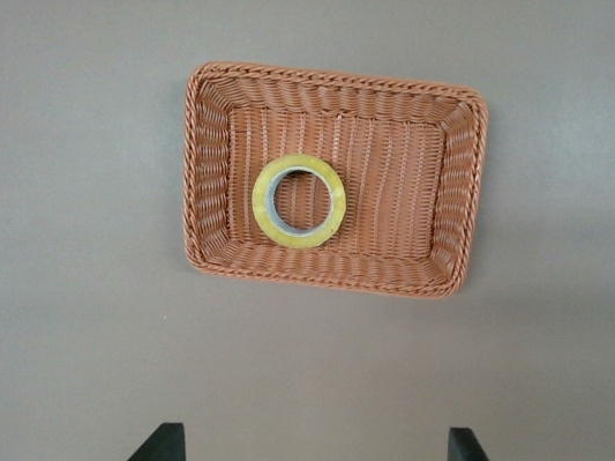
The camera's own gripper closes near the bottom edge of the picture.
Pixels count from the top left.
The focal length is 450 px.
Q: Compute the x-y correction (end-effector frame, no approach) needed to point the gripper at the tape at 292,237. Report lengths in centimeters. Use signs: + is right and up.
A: (-6, 8)
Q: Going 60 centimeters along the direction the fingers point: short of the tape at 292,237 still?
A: no
